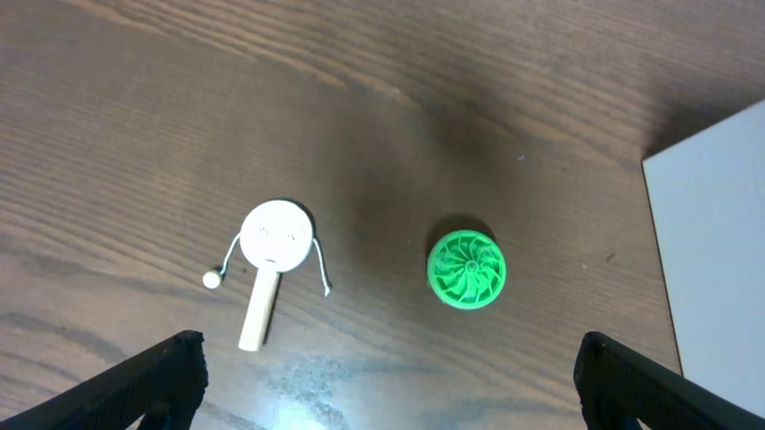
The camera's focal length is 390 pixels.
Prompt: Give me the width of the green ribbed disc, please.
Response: 52mm

